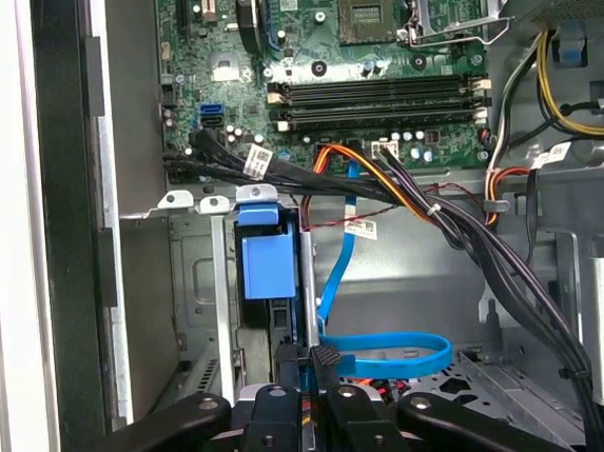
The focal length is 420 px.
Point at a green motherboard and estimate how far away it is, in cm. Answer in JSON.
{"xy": [312, 78], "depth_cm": 31.6}
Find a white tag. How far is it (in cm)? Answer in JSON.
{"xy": [257, 161], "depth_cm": 24.6}
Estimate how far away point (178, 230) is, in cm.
33.0
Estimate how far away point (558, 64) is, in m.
0.322
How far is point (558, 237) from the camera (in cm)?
30.9
